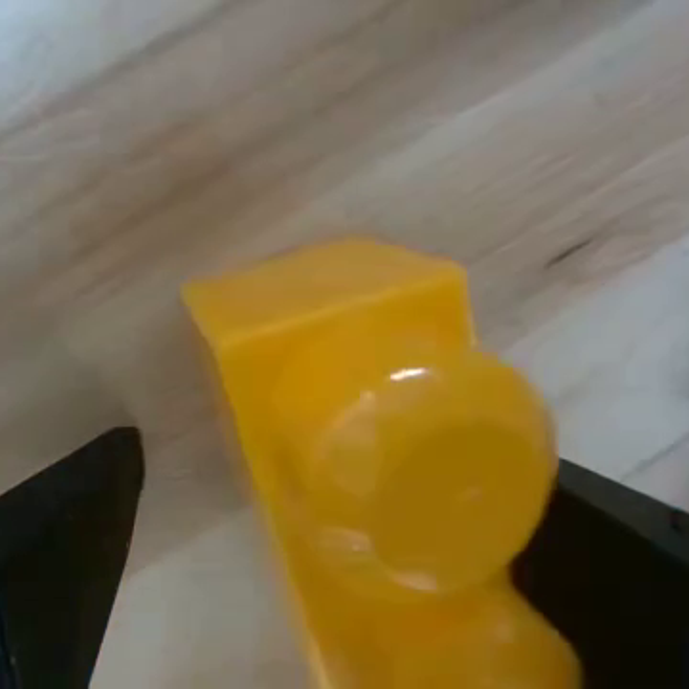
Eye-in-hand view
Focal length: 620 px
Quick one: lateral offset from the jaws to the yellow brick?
Right 0.2 centimeters.

